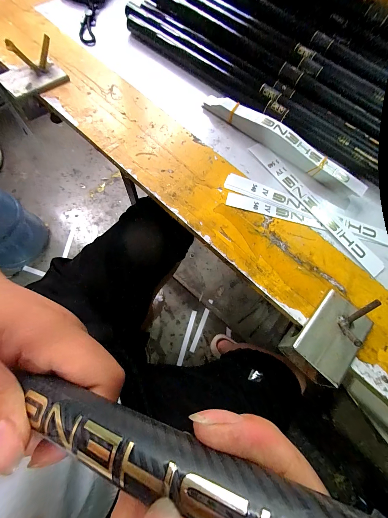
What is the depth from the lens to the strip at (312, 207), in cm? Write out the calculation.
Edge pixels: (255, 144), (380, 273)
Actual size parallel to the image plane: about 23.6 cm
Size in the image = sqrt((380 - 255)^2 + (273 - 144)^2) = 180 px
Focal length: about 220 px
Depth = focal length * actual size / size in the image = 220 * 23.6 / 180 = 28.8 cm
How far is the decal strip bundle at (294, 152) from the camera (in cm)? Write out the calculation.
Edge pixels: (212, 96), (364, 193)
Actual size parallel to the image plane: about 24.4 cm
Size in the image = sqrt((364 - 212)^2 + (193 - 96)^2) = 180 px
Depth = focal length * actual size / size in the image = 220 * 24.4 / 180 = 29.8 cm
